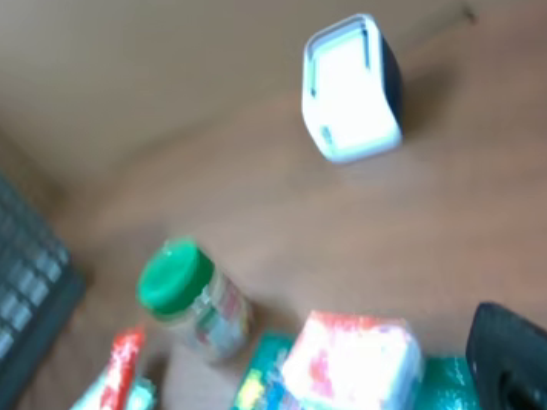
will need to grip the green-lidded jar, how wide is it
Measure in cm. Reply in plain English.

6.1 cm, roughly.

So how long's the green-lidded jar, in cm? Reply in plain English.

About 10.6 cm, I think.

